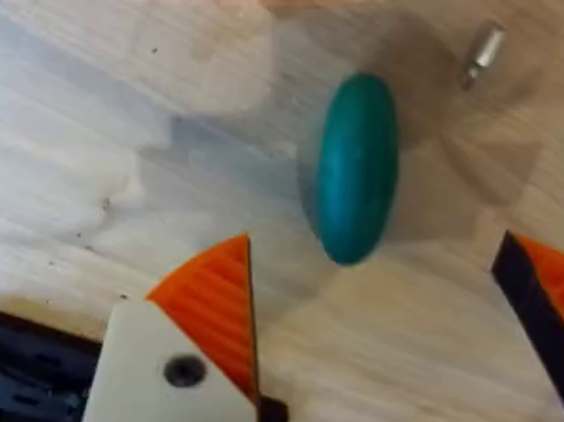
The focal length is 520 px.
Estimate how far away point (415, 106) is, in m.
0.23
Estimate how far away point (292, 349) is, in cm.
31.7
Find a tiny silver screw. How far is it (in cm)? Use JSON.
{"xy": [485, 54], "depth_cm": 21.7}
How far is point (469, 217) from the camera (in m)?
0.27
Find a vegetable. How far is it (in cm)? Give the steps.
Location: (356, 166)
Opposite edges: (347, 263), (368, 74)
Apparent size = sqrt((368 - 347)**2 + (263 - 74)**2) = 190 px
Actual size ~ 8.5 cm
Distance = focal length * actual size / apparent size = 520 * 8.5 / 190 = 23.3 cm
